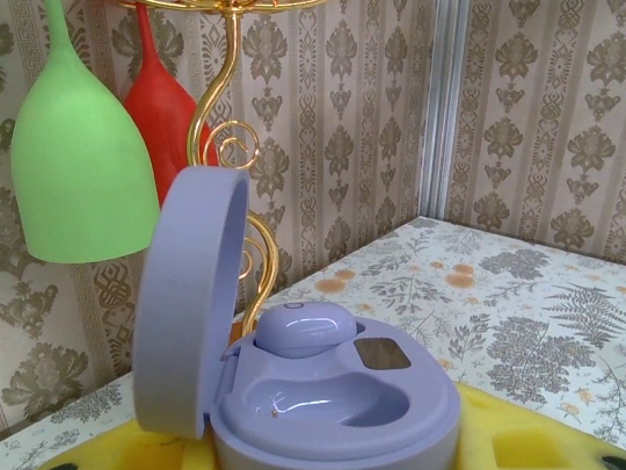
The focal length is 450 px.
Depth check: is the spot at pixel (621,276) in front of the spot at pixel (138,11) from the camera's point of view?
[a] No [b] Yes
a
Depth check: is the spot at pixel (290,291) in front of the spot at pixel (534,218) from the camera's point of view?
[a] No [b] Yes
b
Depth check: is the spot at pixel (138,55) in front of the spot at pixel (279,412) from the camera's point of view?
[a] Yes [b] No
b
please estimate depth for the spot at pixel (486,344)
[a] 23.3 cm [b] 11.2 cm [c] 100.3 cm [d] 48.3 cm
d
